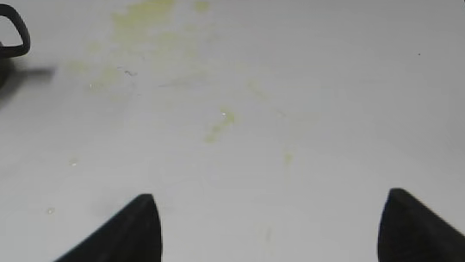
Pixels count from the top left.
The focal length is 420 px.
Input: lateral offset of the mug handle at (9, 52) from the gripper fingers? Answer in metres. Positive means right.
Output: -0.238
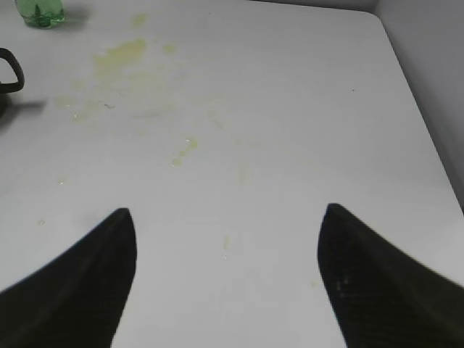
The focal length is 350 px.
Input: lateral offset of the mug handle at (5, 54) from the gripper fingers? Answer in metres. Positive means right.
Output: -0.230
